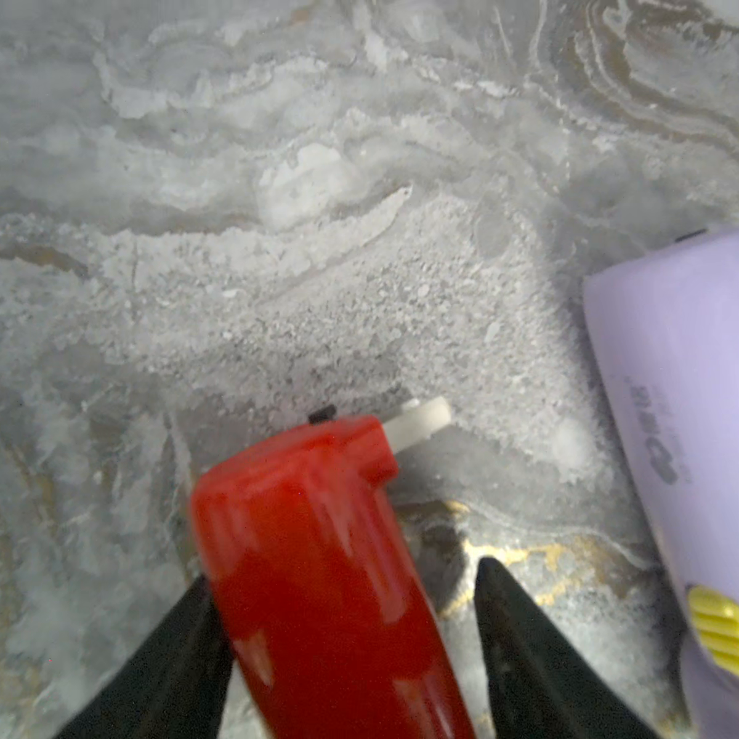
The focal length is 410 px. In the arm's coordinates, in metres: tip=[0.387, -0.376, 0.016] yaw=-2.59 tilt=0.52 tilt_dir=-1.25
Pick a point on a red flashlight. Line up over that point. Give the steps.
Red flashlight: at (303, 550)
Where the gripper would land: (359, 582)
Error right in the picture ≈ -0.013 m
Error up in the picture ≈ 0.017 m
Picture right, in the arm's axes = (cos(yaw), sin(yaw)) = (cos(-2.59), sin(-2.59)) = (-0.852, -0.524)
Picture up, in the arm's axes = (-sin(yaw), cos(yaw)) = (0.524, -0.852)
Move = error right × picture right + error up × picture up = -0.013 × (-0.852, -0.524) + 0.017 × (0.524, -0.852) = (0.020, -0.008) m
Goal = tip + move = (0.387, -0.376) + (0.020, -0.008) = (0.407, -0.384) m
Distance to move = √(0.020² + (-0.008)²) = 0.022 m
Lined up before the move (within 0.02 m)? 0.022 ≥ 0.02, so no
